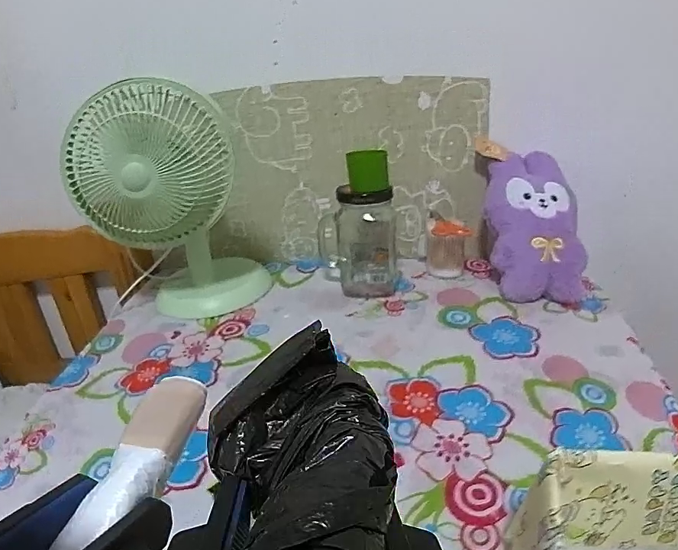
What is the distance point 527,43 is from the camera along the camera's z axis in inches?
23.02

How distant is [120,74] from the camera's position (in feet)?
2.124

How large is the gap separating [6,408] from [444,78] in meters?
0.814

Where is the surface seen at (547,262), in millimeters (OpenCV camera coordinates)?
(264, -25, 561)

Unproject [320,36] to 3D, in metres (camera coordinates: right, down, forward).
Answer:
(-0.020, -0.347, 0.616)

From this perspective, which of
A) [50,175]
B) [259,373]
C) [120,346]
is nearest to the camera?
[259,373]

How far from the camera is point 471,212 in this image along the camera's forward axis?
2.289 feet

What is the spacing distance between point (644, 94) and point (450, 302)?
0.467m

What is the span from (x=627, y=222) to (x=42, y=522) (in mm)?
809

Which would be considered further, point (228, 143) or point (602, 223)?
point (602, 223)

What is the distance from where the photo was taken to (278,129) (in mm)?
677

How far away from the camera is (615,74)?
0.577 metres

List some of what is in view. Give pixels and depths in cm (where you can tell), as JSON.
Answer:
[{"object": "small jar", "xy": [444, 247], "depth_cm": 63.5}, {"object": "glass jar", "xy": [368, 247]}, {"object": "table", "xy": [498, 400], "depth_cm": 40.8}, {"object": "wooden headboard", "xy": [1, 293], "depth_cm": 79.5}, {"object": "green fan", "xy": [162, 194], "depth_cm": 49.6}, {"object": "crumpled black plastic bag", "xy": [307, 461], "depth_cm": 9.3}]

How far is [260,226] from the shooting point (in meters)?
0.741

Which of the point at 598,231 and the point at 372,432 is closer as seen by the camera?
the point at 372,432

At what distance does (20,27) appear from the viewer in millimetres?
606

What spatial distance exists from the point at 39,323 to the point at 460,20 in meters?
0.942

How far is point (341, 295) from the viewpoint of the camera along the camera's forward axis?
0.626m
